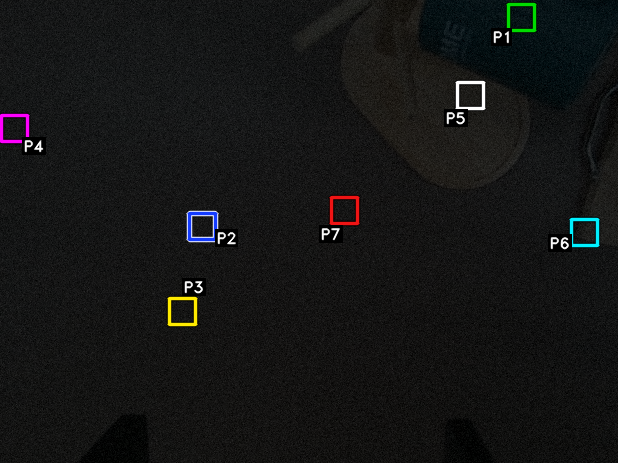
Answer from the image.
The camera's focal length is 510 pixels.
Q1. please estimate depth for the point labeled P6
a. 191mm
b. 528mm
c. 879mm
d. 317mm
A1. b. 528mm

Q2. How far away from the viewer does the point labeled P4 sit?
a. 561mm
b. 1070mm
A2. a. 561mm

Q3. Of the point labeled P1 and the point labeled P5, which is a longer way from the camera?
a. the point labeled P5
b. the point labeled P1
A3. a. the point labeled P5

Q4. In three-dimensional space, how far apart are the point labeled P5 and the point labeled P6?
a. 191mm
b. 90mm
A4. a. 191mm

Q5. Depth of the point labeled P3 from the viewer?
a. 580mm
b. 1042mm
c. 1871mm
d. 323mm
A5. a. 580mm

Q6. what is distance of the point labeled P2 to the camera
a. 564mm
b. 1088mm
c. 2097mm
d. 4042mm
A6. a. 564mm

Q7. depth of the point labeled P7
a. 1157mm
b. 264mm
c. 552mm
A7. c. 552mm

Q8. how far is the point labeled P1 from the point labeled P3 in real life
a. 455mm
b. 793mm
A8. a. 455mm

